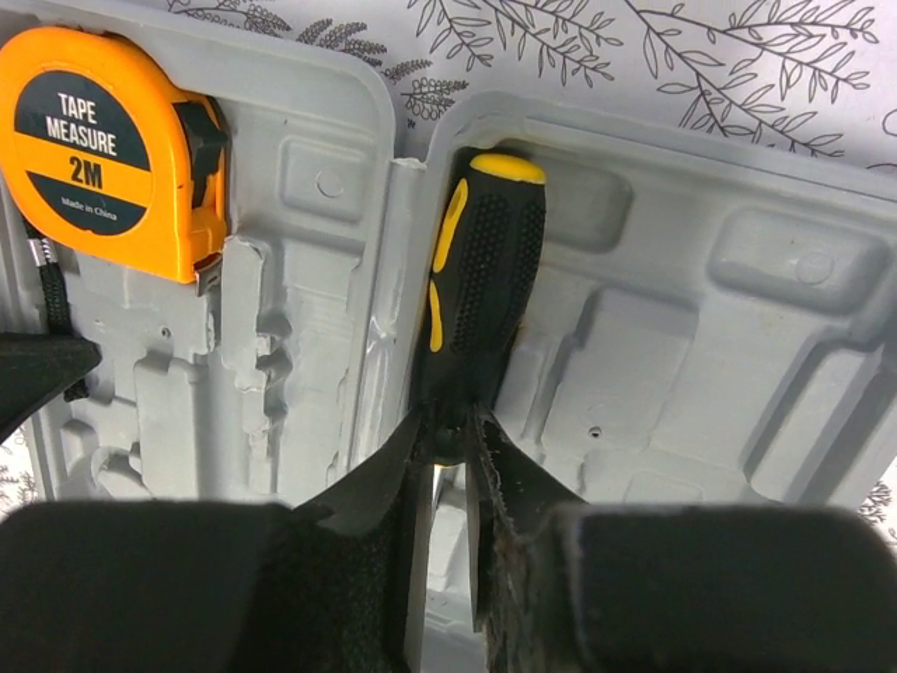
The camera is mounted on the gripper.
[request] If the tape measure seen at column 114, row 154 were shoved to the right across the picture, would it head toward the middle or the edge?
[reply] the middle
[request] When the gripper slides sideways to push the tape measure, which side of the gripper leads, right or left, from the camera's view?
[reply] left
